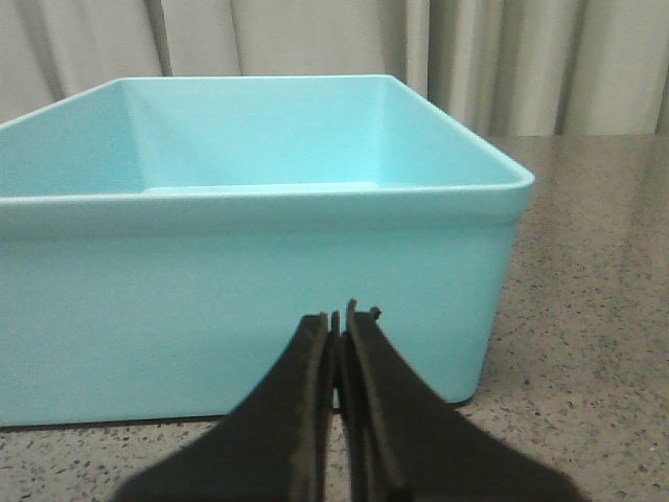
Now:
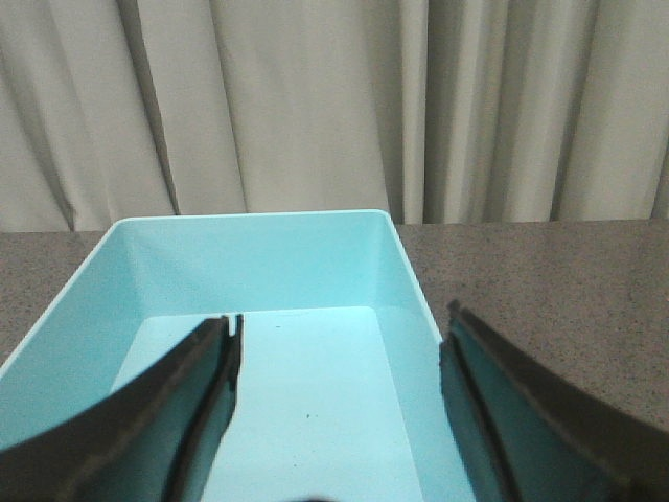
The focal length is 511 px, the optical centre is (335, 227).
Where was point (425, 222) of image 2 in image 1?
hidden
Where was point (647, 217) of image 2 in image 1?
[652, 132]
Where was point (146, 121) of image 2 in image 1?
[148, 19]
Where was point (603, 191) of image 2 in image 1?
[607, 109]
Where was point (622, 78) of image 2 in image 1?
out of view
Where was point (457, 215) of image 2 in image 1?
hidden
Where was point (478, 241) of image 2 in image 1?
hidden
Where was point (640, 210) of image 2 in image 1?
[643, 128]
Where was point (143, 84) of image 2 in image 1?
out of view
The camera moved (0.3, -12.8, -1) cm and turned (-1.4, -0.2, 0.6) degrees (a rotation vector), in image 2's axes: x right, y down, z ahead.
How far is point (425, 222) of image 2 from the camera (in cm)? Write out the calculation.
Same point in image 1: hidden, so can't triangulate
Depth ≈ 70.9 cm
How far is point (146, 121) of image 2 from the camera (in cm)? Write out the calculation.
Same point in image 1: (148, 19)
Lens distortion: small
With the camera's turn undone = (148, 19) rotated by (1.4, 0.2, -0.6) degrees = (146, 7)
Shift in y = 7 − 121 = -114 px
Pixels from centre = 7 − 227 = -220 px
Depth = (focal length × move down − pixels from centre × move ahead) ÷ shift = (511 × (-12.8) − (-220) × (-1)) ÷ (-114) = (-6540.8 − 220) ÷ (-114) = -6760.8 ÷ (-114) = 59.3 cm
